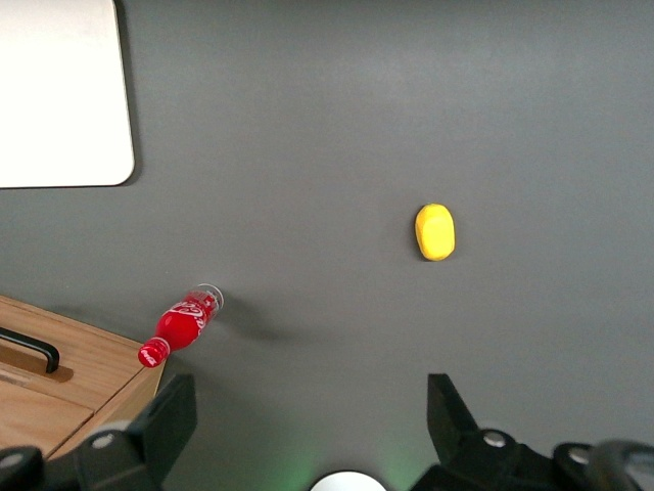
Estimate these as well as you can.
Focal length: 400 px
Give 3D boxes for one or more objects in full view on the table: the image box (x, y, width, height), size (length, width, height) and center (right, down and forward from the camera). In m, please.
1. red soda bottle: [138, 283, 86, 85], [0.050, 0.041, 0.184], [-0.183, 0.097, 0.523] m

